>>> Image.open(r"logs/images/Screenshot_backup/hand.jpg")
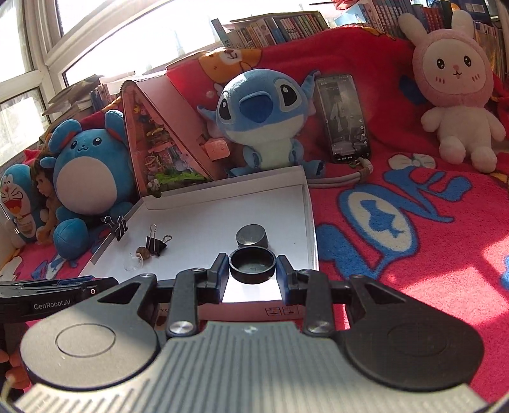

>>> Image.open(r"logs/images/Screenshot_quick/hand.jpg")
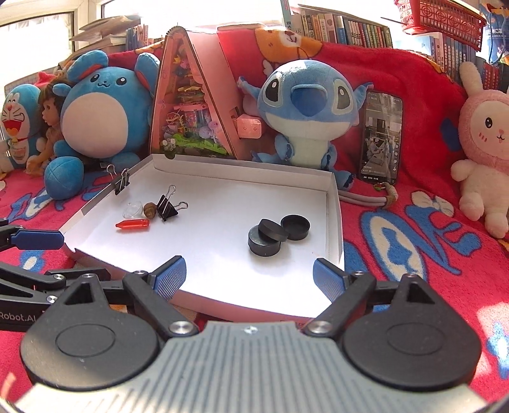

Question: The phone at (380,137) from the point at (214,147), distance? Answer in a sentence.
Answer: My estimate is 283mm.

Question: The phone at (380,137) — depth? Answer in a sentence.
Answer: I'd say 356mm.

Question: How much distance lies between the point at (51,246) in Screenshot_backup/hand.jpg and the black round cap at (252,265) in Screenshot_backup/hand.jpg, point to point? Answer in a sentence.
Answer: My estimate is 567mm.

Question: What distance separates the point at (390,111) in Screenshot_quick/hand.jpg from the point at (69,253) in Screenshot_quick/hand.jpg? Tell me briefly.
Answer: Around 520mm, point to point.

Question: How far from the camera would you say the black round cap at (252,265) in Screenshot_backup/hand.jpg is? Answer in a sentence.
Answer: I'd estimate 142mm.

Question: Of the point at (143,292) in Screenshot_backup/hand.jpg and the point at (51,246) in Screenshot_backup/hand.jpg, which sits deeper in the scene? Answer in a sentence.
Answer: My answer is the point at (51,246) in Screenshot_backup/hand.jpg.

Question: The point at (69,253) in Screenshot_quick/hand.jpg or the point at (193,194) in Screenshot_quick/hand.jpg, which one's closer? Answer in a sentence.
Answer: The point at (69,253) in Screenshot_quick/hand.jpg is the nearer one.

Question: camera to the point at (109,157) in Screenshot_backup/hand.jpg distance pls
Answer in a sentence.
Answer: The camera is 389mm from the point at (109,157) in Screenshot_backup/hand.jpg.

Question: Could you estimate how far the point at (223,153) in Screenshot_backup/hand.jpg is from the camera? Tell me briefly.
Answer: Roughly 396mm from the viewpoint.

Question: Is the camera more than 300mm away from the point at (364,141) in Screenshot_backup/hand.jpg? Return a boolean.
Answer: true

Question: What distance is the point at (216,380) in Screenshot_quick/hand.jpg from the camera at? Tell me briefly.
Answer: Approximately 38mm.

